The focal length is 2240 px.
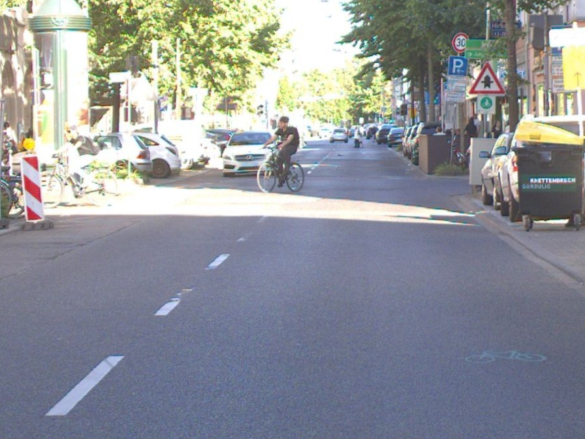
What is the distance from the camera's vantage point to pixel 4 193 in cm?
3656

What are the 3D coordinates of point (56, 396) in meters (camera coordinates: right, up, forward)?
(-1.35, -1.00, 12.89)

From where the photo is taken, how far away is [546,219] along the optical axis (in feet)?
105

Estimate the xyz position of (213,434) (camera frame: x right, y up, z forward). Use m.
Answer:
(-0.39, -1.06, 11.20)

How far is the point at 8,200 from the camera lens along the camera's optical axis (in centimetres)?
3654

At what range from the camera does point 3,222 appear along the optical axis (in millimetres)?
35539

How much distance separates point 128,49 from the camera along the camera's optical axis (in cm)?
7136

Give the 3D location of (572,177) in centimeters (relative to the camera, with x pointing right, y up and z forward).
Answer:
(400, 59, 3177)

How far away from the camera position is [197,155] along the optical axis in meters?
70.2

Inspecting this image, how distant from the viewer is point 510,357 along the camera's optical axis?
14.9 m

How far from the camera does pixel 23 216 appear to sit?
3681cm

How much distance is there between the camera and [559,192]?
31797 mm
